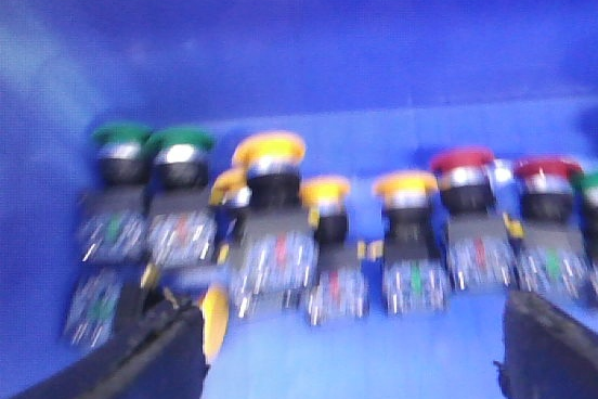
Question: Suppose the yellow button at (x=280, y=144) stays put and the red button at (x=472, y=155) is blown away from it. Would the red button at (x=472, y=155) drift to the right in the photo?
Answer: Yes.

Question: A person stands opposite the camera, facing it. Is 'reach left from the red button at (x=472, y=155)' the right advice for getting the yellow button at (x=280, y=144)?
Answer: No.

